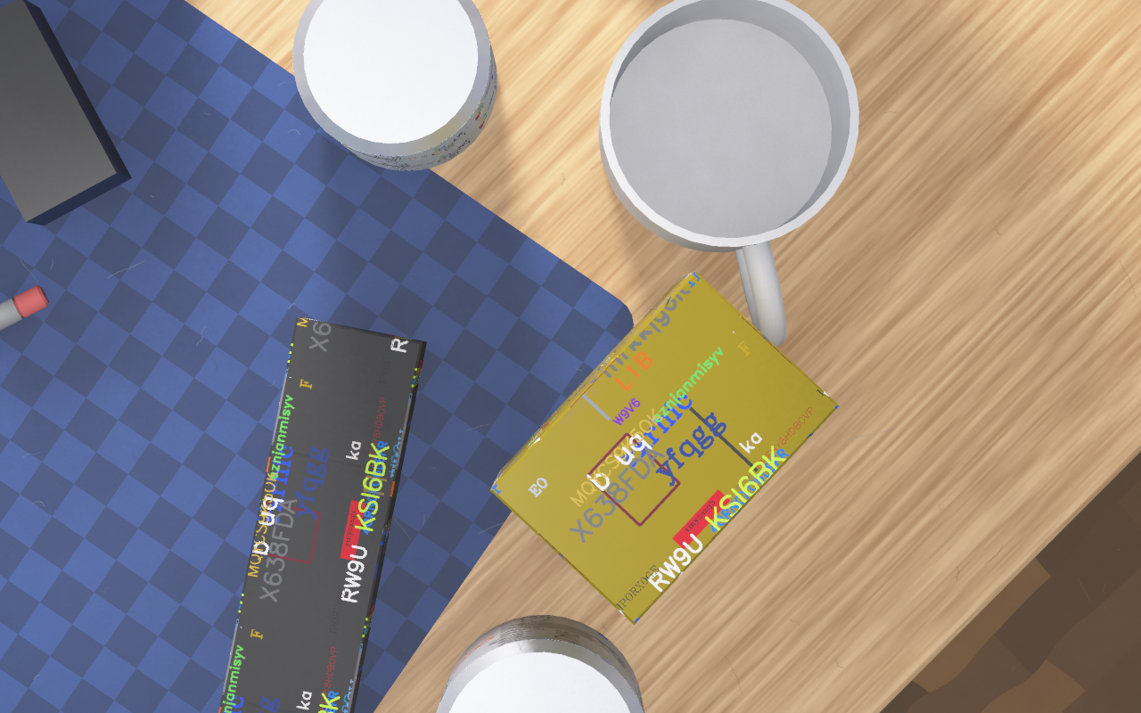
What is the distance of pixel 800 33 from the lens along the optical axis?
125.0cm

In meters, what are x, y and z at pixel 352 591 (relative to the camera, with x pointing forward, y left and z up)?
(1.268, 0.078, -0.084)

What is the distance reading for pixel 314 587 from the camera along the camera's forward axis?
4.161 ft

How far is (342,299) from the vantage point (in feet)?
4.293

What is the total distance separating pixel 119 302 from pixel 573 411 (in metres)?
0.237

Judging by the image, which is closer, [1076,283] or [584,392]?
[584,392]

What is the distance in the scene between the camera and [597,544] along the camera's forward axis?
3.755 ft

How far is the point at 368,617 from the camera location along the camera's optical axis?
1.272 m

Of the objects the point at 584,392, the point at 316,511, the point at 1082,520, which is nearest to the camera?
the point at 584,392

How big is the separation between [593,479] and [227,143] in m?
0.241

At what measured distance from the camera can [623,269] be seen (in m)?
1.309

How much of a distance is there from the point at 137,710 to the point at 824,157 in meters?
0.324

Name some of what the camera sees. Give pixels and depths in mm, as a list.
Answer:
- box [662,446]: 1144 mm
- mug [729,132]: 1304 mm

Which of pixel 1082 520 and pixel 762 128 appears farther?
pixel 1082 520

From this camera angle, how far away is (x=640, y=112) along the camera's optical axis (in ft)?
4.279

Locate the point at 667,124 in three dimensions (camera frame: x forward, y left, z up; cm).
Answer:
(130.4, -3.5, 8.5)

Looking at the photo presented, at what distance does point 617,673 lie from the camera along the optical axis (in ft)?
3.948

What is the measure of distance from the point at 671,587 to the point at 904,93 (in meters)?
0.201
